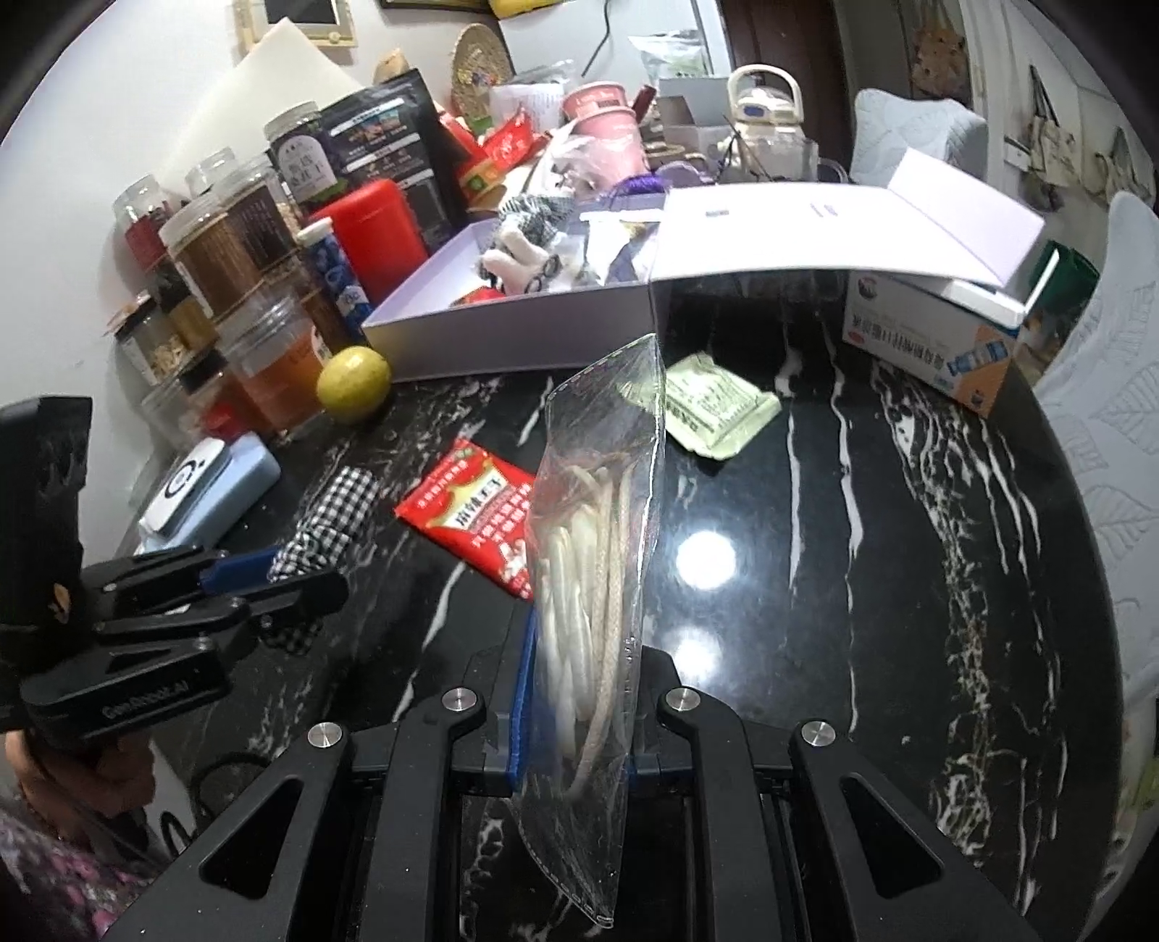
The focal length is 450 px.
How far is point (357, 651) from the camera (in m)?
0.193
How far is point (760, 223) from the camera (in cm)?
24.4
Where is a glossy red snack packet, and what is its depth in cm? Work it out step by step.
Position in the image: (472, 505)
Opposite edges: (460, 557), (520, 468)
Span in the image = √((520 - 460)² + (557 - 468)²) = 107 px
True span ≈ 5.5 cm
Depth = focal length × true span / span in the image = 450 × 5.5 / 107 = 23.1 cm
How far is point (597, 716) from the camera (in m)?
0.079
